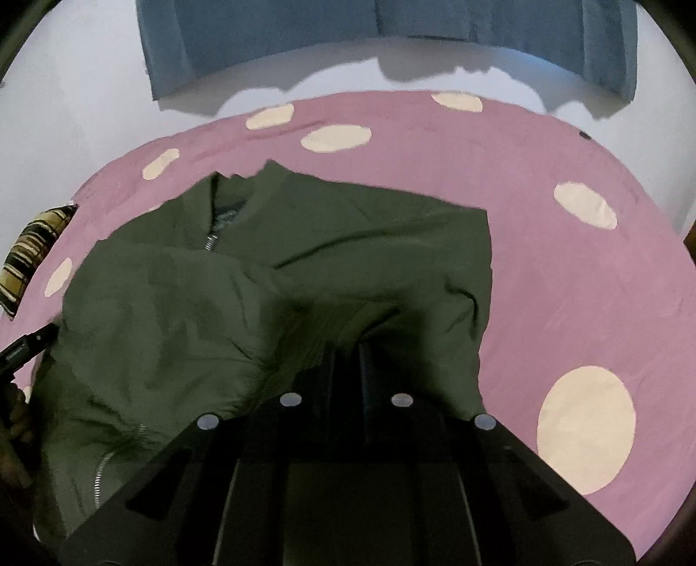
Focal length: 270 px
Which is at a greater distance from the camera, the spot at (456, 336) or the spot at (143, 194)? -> the spot at (143, 194)
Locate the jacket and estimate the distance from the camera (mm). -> (182, 305), 161 mm
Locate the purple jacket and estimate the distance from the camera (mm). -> no purple jacket visible
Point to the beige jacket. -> not in frame
